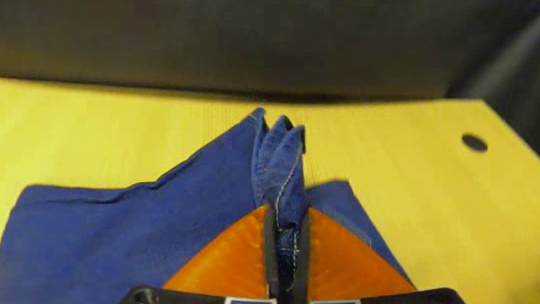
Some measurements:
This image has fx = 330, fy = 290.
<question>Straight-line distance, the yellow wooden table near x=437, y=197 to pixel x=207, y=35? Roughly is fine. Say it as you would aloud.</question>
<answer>Three hundred eighty-five millimetres</answer>
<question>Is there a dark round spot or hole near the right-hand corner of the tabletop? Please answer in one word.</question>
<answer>Yes</answer>
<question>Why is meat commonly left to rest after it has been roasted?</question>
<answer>Resting allows the juices to redistribute, so that less liquid is lost when the meat is carved.</answer>
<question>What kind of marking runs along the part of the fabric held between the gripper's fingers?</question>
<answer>A line of pale stitching runs along the fabric there.</answer>
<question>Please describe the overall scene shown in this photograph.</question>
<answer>A gripper with two orange fingers is pinching a piece of blue, denim-like cloth and lifting part of it into a fold. The cloth rests on a yellow surface, and a dark area fills the background.</answer>
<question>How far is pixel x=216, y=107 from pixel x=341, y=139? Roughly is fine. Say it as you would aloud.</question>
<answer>One hundred ninety millimetres</answer>
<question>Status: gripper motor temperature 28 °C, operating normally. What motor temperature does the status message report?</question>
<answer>The status message reports a motor temperature of 28 °C.</answer>
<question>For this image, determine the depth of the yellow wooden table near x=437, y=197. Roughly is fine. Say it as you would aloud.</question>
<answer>Three hundred eighty-two millimetres</answer>
